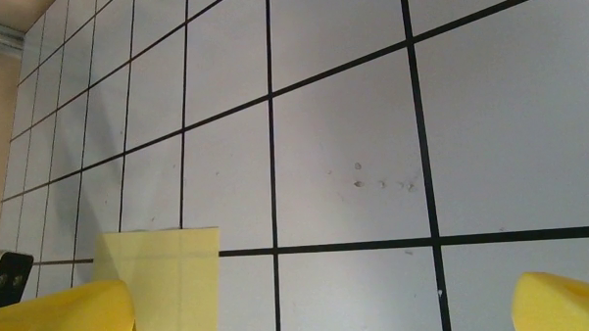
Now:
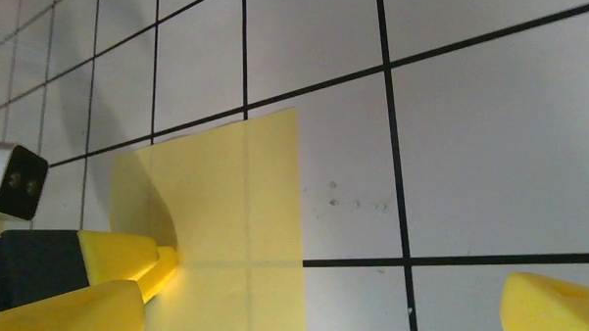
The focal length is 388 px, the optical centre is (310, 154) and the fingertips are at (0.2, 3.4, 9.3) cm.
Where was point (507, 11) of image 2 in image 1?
out of view
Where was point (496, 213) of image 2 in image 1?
[530, 186]
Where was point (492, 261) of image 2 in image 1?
[527, 237]
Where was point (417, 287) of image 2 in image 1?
[447, 267]
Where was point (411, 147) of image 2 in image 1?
[436, 124]
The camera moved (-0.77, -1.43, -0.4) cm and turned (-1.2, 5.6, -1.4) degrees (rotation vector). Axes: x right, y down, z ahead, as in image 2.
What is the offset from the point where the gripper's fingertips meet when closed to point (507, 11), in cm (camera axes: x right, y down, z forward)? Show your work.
In image 1: out of view, so can't triangulate
Estimated depth ≈ 17.6 cm
Right of the camera = (x − centre x) × depth ÷ focal length = (507 − 310) × 17.6 ÷ 388 = 8.9 cm
Down from the camera = (y − centre y) × depth ÷ focal length = (11 − 154) × 17.6 ÷ 388 = -6.5 cm
From the fingertips = (right, down, depth) − fingertips = (8.9, -6.5, 17.6) − (0.2, 3.4, 9.3) = (8.7, -9.9, 8.3) cm
Would closing now pinch that exact spot? no
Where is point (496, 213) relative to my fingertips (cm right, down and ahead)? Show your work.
In image 1: (530, 186)
Lens distortion: small
Corrected for the turn = (530, 186) rotated by (1.2, -5.6, 1.4) degrees = (481, 181)
Shift in y = 181 − 213 = -32 px
Pixels from centre = 181 − 154 = 27 px
Depth = (focal length × move down − pixels from centre × move ahead) ÷ shift = (388 × (-1.43) − 27 × (-0.4)) ÷ (-32) = (-554.84 − (-10.8)) ÷ (-32) = -544.04 ÷ (-32) = 17.0 cm
Right of the camera = (x − centre x) × depth ÷ focal length = (496 − 310) × 17.0 ÷ 388 = 8.1 cm
Down from the camera = (y − centre y) × depth ÷ focal length = (213 − 154) × 17.0 ÷ 388 = 2.6 cm
From the fingertips = (right, down, depth) − fingertips = (8.1, 2.6, 17.0) − (0.2, 3.4, 9.3) = (7.9, -0.8, 7.7) cm
Would closing now pinch that exact spot? no
